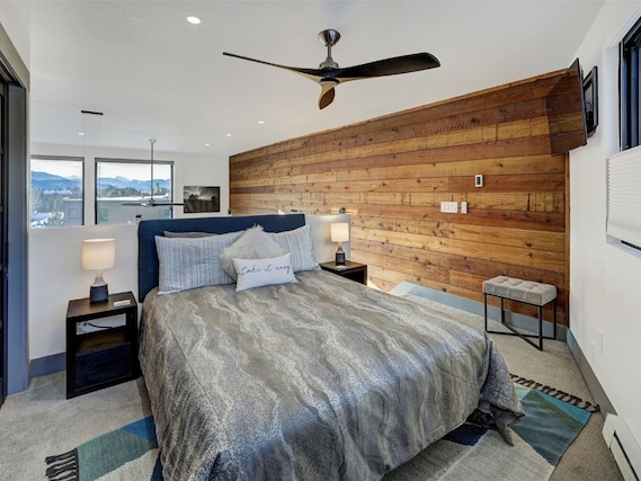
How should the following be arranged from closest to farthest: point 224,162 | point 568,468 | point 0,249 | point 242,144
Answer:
1. point 568,468
2. point 0,249
3. point 242,144
4. point 224,162

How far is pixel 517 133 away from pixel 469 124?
1.83ft

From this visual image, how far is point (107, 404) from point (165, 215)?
7.04 m

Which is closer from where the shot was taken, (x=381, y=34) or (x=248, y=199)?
(x=381, y=34)

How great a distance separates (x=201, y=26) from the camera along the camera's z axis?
243 cm

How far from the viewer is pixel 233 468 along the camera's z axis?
3.58 feet

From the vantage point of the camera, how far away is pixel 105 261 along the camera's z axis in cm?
265

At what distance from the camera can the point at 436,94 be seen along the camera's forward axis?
3.84 metres

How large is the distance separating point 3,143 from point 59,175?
657 cm

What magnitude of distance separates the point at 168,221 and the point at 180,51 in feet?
4.55

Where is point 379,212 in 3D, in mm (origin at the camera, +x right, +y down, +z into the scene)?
(847, -406, 5076)

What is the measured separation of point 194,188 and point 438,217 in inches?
261

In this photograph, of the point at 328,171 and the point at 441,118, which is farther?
the point at 328,171

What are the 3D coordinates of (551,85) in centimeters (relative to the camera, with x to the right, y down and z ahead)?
(216, -145, 325)

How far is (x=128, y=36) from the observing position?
259cm

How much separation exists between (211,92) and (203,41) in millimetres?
1330

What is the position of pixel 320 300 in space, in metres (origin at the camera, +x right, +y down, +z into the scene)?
(0.00, 0.43, 2.54)

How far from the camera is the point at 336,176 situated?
5.77m

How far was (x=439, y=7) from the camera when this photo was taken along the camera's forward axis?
7.08 feet

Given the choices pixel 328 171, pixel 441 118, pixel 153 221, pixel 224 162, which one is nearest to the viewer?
pixel 153 221

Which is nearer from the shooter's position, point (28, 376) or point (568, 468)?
point (568, 468)

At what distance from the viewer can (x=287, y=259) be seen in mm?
3074

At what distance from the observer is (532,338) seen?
332cm
